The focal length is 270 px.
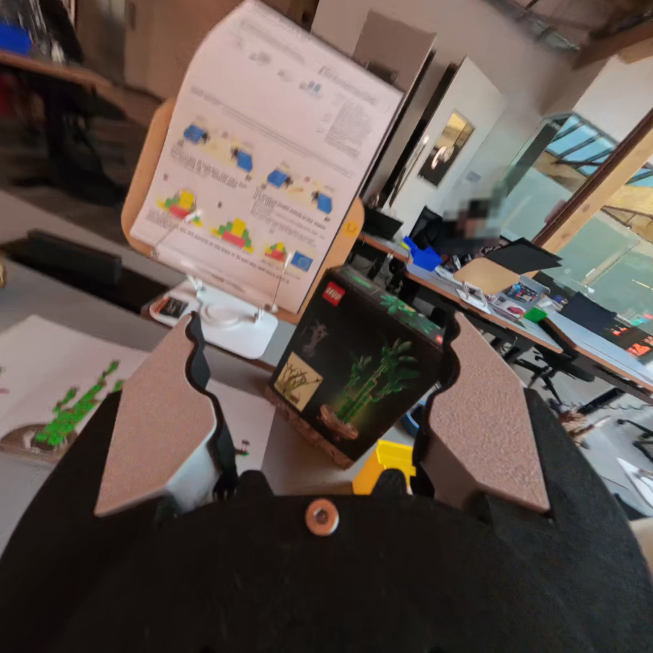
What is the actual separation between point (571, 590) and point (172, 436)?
0.084 m

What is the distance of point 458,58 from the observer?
327.6cm

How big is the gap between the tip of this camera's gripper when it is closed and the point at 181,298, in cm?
51.3

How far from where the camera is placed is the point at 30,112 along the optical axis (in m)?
2.447

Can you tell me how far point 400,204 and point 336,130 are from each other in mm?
3953

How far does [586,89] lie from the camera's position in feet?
9.477

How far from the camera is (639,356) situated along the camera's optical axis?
14.978ft

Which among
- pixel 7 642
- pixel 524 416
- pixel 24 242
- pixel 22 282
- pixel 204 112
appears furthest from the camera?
pixel 24 242

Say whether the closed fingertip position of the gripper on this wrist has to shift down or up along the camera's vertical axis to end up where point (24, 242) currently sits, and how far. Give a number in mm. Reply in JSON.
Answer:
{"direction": "up", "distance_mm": 141}

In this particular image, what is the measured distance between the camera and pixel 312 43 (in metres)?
0.432

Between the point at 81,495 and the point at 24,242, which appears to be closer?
the point at 81,495

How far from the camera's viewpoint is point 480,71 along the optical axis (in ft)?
10.336

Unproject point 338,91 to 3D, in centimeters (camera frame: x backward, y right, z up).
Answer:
(-41.9, 1.8, 35.9)

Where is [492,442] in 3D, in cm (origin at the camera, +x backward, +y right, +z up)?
(-6.7, 4.1, -2.9)

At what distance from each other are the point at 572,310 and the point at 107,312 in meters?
3.611

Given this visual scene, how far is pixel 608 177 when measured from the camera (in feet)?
7.127

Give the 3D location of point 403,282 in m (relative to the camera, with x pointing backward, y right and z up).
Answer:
(-1.842, 0.520, 0.294)

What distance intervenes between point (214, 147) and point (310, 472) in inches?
19.80

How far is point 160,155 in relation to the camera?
0.406 metres

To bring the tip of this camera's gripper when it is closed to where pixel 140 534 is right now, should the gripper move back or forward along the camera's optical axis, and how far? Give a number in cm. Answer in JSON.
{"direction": "back", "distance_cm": 10.2}

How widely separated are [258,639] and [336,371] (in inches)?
13.88

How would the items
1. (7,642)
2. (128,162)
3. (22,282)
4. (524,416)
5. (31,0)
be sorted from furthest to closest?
(128,162)
(31,0)
(22,282)
(524,416)
(7,642)

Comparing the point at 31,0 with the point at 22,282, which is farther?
the point at 31,0

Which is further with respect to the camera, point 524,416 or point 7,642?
point 524,416

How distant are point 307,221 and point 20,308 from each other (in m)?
0.448

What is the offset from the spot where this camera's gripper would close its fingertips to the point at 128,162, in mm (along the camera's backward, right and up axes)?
(-2643, -2021, 1658)

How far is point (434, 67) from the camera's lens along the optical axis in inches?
131.65
